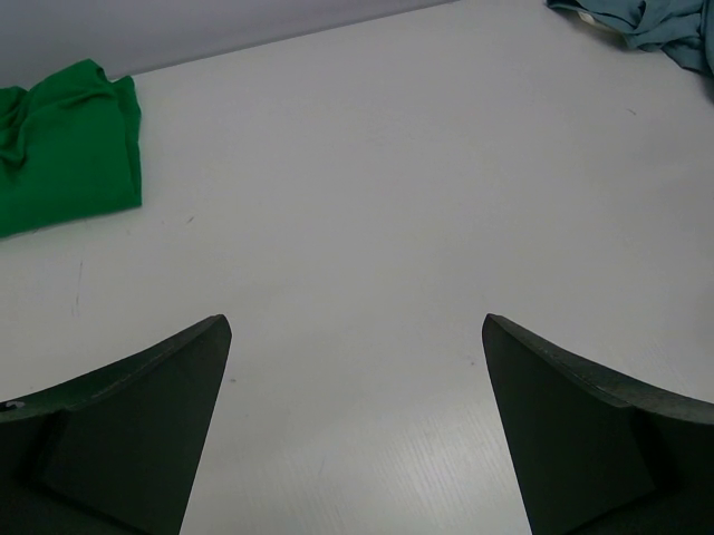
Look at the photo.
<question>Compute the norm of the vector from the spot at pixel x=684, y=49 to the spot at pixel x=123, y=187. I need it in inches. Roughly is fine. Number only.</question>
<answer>29</answer>
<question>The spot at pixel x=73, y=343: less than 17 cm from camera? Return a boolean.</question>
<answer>false</answer>
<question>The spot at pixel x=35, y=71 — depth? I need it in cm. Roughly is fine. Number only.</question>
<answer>56</answer>
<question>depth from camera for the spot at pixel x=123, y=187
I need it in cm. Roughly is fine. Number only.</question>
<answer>45</answer>
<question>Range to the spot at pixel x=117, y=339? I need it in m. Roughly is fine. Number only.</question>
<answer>0.40</answer>
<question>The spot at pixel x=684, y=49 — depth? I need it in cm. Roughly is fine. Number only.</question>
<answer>59</answer>
